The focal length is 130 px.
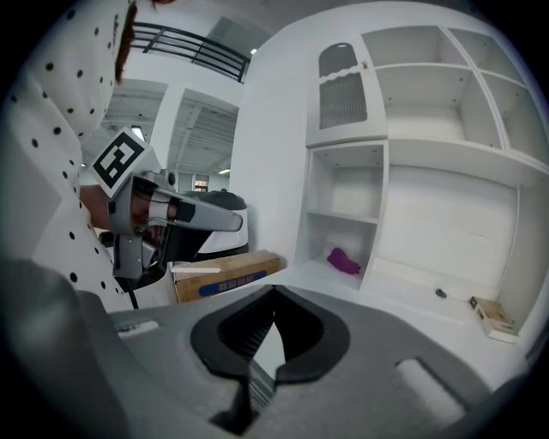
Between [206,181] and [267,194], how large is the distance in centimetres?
619.6

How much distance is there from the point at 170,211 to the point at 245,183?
4.047ft

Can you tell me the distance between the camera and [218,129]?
7.548 feet

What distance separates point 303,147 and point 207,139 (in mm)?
3161

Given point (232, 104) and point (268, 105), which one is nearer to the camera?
point (268, 105)

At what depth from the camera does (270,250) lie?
1013 millimetres

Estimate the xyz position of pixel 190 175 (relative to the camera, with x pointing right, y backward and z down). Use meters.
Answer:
(-4.323, -5.618, -2.198)

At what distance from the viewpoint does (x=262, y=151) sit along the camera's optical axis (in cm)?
105.4

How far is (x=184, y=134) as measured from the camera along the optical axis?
229.1cm

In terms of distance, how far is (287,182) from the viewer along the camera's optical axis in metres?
0.86

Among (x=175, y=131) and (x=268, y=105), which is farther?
(x=175, y=131)

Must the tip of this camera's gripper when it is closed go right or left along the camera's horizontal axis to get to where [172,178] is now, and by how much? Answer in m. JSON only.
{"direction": "left", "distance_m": 0.141}

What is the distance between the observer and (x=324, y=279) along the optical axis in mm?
441

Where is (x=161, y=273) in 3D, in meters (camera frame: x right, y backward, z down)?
(-0.647, -0.558, 0.310)

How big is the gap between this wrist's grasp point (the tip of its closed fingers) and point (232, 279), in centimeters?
60.6

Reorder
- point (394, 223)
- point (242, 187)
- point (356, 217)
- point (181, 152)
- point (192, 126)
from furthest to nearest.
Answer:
point (181, 152) > point (192, 126) > point (242, 187) > point (394, 223) > point (356, 217)

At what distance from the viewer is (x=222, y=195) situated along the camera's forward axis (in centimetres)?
84.4

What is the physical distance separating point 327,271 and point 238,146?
1593 millimetres

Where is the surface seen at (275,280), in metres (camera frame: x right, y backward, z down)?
(-0.002, -0.422, 0.213)

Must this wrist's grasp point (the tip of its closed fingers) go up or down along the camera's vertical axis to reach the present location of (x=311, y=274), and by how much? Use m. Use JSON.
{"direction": "down", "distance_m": 0.162}

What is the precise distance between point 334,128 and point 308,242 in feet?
1.49

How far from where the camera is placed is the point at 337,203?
2.080 ft

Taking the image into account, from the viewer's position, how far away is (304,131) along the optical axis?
72.9cm

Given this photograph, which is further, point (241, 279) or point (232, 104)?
point (232, 104)

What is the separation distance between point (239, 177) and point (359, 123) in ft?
4.17

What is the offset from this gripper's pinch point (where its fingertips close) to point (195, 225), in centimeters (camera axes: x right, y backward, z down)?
(-8.0, -1.9, -4.7)

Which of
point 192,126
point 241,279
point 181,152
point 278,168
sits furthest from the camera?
point 181,152
